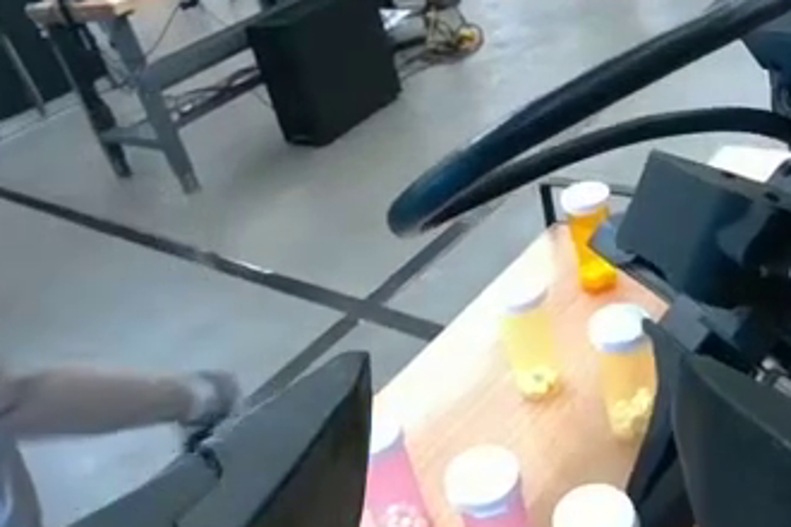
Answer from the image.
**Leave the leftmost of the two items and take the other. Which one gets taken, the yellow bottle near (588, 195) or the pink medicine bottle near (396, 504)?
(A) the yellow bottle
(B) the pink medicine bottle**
(A)

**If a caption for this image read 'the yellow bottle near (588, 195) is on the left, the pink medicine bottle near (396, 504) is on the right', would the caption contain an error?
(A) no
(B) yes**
(B)

